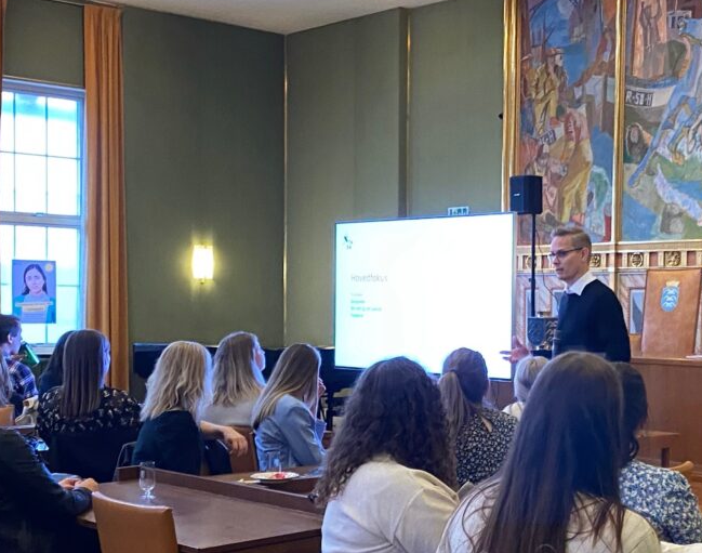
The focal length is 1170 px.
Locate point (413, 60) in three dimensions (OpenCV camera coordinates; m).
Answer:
(0.62, -2.14, 11.60)

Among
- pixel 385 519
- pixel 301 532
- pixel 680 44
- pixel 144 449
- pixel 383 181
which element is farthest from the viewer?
pixel 383 181

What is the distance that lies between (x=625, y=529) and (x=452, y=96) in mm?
9051

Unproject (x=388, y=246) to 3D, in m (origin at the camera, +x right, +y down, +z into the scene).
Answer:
(0.35, -0.28, 10.85)

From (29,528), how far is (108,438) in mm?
1208

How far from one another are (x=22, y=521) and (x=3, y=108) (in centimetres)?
750

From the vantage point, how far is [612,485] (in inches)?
97.6

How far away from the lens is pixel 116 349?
1133 centimetres

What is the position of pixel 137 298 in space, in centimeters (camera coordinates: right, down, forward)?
(-212, 22, 1165)

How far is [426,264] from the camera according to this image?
10.5 metres

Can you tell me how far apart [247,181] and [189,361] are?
24.6ft

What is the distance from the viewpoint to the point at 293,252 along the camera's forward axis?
12.8 meters

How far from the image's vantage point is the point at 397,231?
35.3 ft

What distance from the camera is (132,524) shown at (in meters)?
3.77

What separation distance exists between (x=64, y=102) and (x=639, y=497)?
8.96 metres

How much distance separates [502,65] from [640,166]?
1.86 meters

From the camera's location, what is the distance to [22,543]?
4136 millimetres

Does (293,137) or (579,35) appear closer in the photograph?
(579,35)

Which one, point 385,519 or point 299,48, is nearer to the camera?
point 385,519

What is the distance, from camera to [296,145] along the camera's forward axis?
1270 centimetres

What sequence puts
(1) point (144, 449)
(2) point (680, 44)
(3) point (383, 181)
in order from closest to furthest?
(1) point (144, 449) < (2) point (680, 44) < (3) point (383, 181)

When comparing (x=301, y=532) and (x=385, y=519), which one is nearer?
(x=385, y=519)

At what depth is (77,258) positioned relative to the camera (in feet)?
37.5
